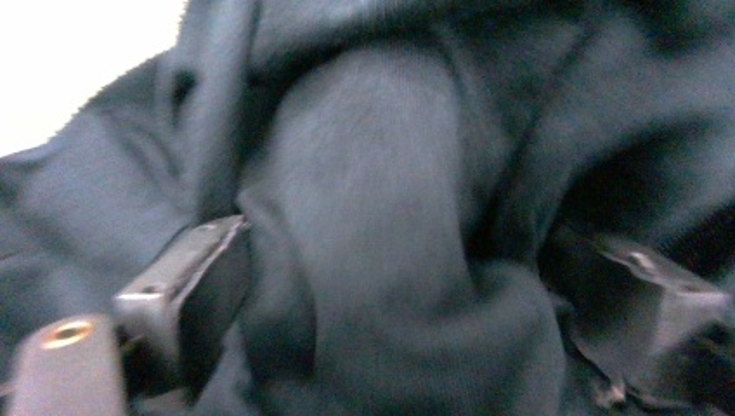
the spot at (520,85) depth value - 85 mm
the spot at (467,54) depth value - 85 mm
the spot at (382,40) depth value - 85 mm
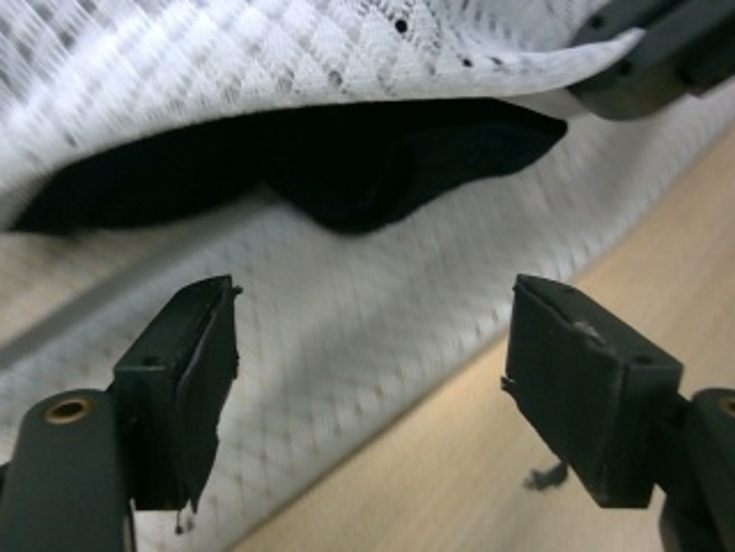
the spot at (391,412) depth value - 129 mm
the spot at (242,461) depth value - 118 mm
the spot at (538,392) depth value - 87 mm
